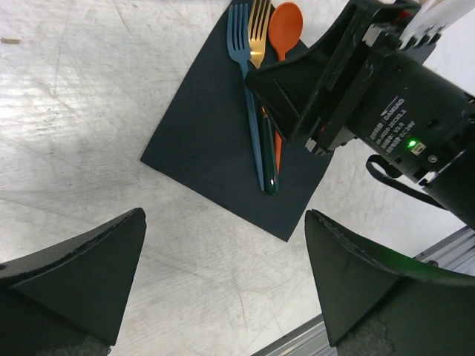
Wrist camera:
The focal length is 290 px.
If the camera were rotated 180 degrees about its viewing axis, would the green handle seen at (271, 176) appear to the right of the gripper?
no
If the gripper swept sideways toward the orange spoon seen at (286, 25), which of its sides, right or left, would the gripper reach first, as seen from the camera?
left
